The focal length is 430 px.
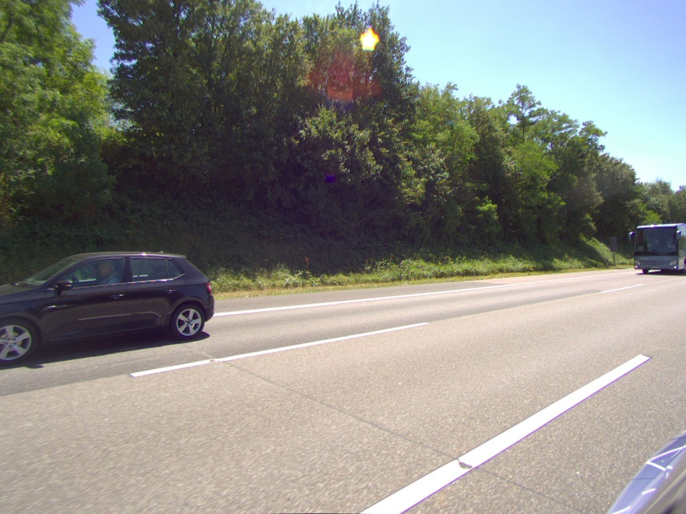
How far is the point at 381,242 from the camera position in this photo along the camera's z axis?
25.6 metres

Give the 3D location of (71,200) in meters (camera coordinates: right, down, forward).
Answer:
(-10.30, -2.08, 15.53)

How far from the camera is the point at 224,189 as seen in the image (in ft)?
73.0

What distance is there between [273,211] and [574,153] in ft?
127

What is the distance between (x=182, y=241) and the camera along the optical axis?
18.0 metres

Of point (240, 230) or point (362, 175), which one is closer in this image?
point (240, 230)

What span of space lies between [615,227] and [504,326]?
6223 centimetres

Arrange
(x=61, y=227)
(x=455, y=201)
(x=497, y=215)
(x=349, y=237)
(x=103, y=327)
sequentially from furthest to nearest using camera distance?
(x=497, y=215) → (x=455, y=201) → (x=349, y=237) → (x=61, y=227) → (x=103, y=327)

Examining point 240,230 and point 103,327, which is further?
point 240,230

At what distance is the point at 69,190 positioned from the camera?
15.0 meters

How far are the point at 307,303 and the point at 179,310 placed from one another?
5.35 meters

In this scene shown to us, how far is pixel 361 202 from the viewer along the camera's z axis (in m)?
25.4

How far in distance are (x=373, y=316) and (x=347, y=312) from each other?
843 millimetres

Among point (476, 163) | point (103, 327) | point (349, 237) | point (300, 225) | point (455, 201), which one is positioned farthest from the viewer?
point (476, 163)

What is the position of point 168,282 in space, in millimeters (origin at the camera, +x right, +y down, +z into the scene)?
(-2894, 399, 6891)

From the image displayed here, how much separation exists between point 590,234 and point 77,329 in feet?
197

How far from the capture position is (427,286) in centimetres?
1840

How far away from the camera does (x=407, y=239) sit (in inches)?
1122

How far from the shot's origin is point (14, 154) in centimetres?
1431

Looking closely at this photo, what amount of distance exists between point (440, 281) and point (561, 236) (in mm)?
30141

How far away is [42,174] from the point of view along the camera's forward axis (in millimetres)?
14304

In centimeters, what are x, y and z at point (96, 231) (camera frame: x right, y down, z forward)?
(-909, -90, 1519)

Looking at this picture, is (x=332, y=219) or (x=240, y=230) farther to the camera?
(x=332, y=219)
